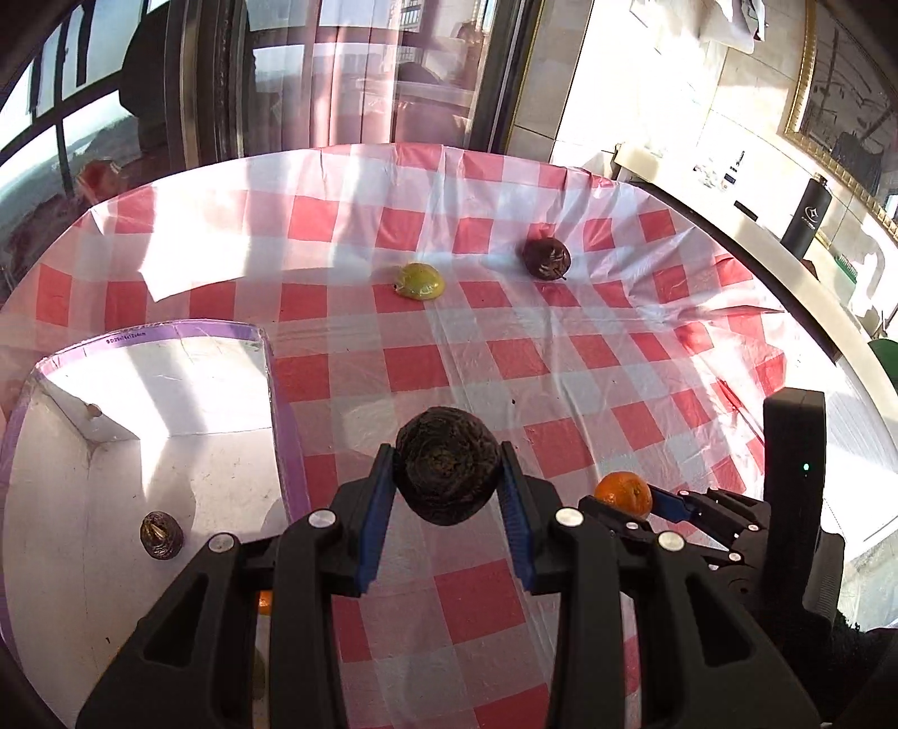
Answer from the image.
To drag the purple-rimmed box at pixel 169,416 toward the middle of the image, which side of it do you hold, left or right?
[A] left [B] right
[B] right
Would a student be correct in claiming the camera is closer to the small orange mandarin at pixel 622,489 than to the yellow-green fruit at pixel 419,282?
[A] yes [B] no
[A] yes
